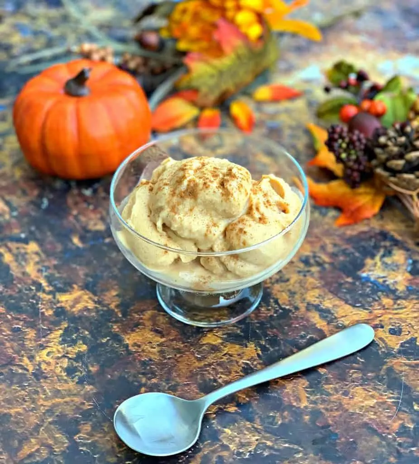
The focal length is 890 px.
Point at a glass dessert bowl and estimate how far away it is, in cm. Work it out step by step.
Pixel: (209, 219)
Endpoints: (137, 268), (296, 161)
Size in the image = √((296 − 137)² + (268 − 161)²) = 192 px
Real size ≈ 9.9 cm
Depth = focal length × real size / size in the image = 890 × 9.9 / 192 = 45.9 cm
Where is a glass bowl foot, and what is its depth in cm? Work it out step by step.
Pixel: (209, 305)
Endpoints: (161, 305), (258, 304)
Size in the image = √((258 − 161)² + (305 − 304)²) = 97 px
Real size ≈ 5.3 cm
Depth = focal length × real size / size in the image = 890 × 5.3 / 97 = 48.6 cm
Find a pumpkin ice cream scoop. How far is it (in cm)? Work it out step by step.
Pixel: (209, 219)
Endpoints: (122, 216), (293, 219)
Size in the image = √((293 − 122)² + (219 − 216)²) = 171 px
Real size ≈ 8.8 cm
Depth = focal length × real size / size in the image = 890 × 8.8 / 171 = 45.8 cm
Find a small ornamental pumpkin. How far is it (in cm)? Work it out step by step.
Pixel: (80, 118)
Endpoints: (16, 131), (148, 108)
Size in the image = √((148 − 16)² + (131 − 108)²) = 134 px
Real size ≈ 8.7 cm
Depth = focal length × real size / size in the image = 890 × 8.7 / 134 = 57.8 cm
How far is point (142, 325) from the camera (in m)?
0.483
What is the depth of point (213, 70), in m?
0.637
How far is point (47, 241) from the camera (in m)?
0.535
